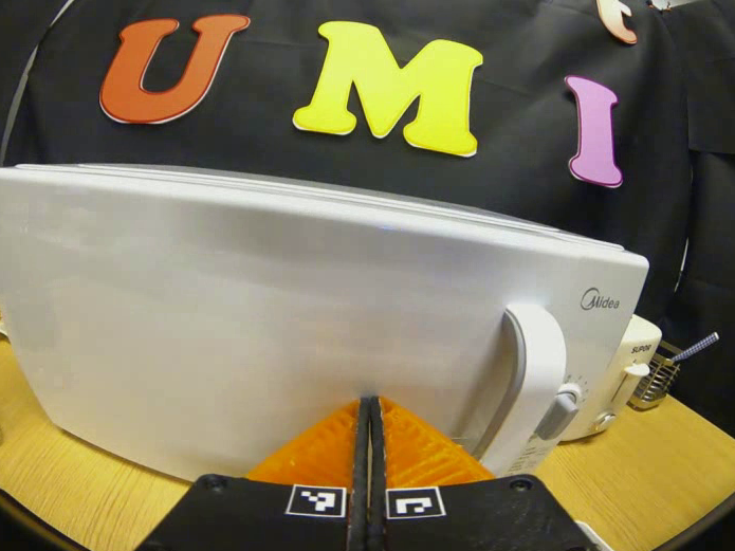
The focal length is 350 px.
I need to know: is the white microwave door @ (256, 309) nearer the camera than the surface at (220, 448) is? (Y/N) Y
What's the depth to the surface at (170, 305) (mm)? Looks like 114 mm.
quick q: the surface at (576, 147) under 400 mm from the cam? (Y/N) N
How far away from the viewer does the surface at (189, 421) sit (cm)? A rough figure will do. About 14 cm from the camera.
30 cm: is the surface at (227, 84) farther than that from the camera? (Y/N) Y
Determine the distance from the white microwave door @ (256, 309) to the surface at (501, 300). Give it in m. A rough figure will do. I'd say 0.09 m.
